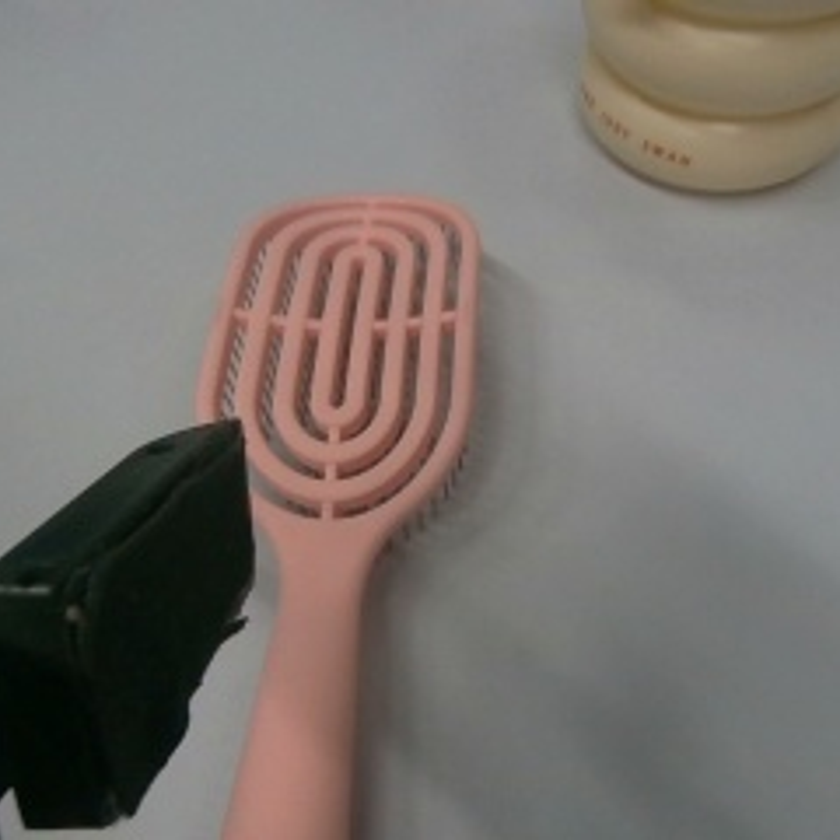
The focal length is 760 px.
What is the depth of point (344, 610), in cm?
17.7
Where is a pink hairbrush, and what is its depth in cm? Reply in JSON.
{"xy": [341, 362], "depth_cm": 20.7}
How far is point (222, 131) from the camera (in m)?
0.303
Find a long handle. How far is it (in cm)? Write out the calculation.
Position in the image: (292, 785)
Opposite edges: (258, 696), (356, 707)
Apparent size = √((356 - 258)² + (707 - 696)²) = 99 px
True size ≈ 2.1 cm
Depth = focal length · true size / apparent size = 760 · 2.1 / 99 = 16.1 cm
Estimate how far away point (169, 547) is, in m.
0.073
